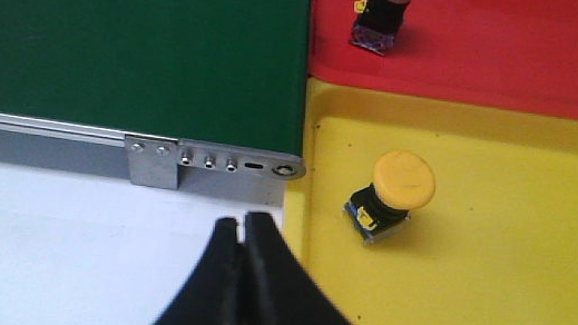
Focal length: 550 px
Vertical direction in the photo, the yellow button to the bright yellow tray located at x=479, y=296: down.
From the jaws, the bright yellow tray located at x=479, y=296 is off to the right as seen in the photo.
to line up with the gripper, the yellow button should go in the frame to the left.
